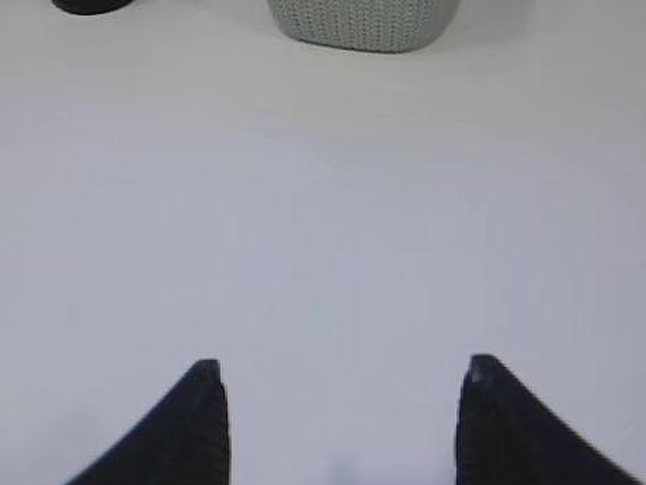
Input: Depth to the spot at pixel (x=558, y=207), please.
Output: 16.5 in
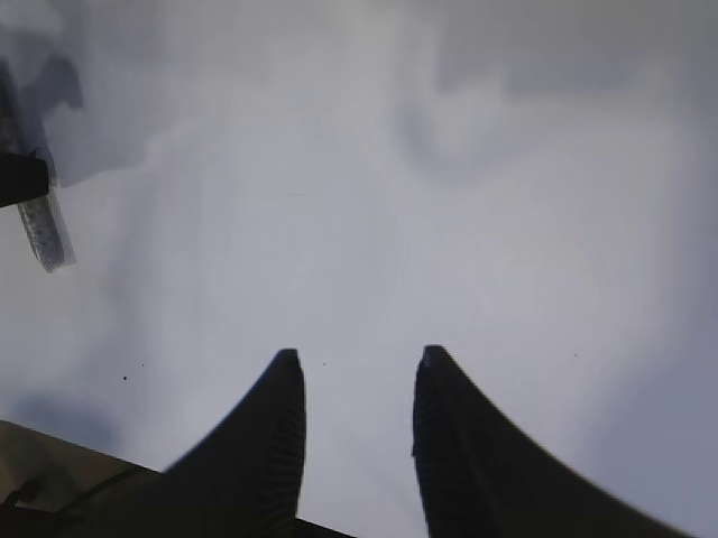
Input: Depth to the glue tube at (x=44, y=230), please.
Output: 13.8 in
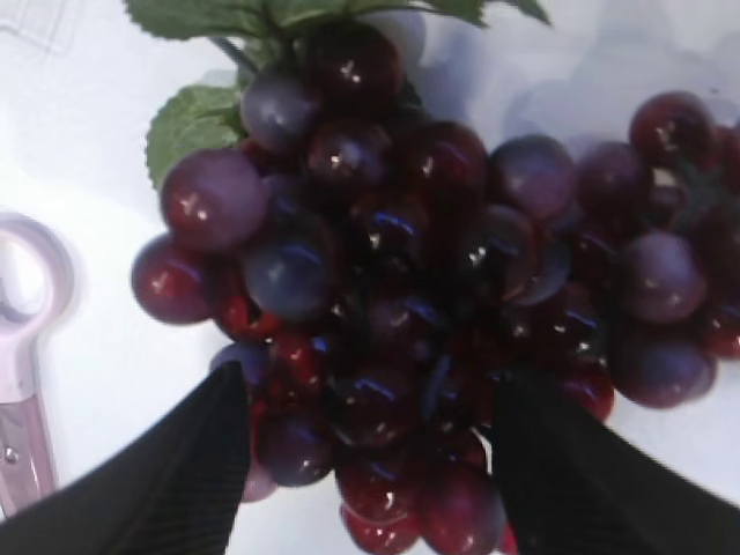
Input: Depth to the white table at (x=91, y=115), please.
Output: 6.2 in
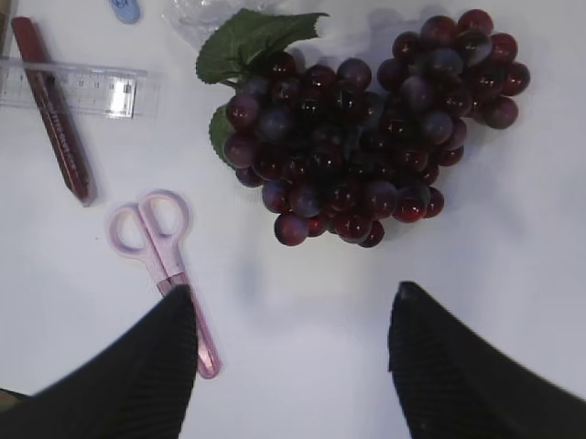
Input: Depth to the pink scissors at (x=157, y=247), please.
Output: 11.3 in
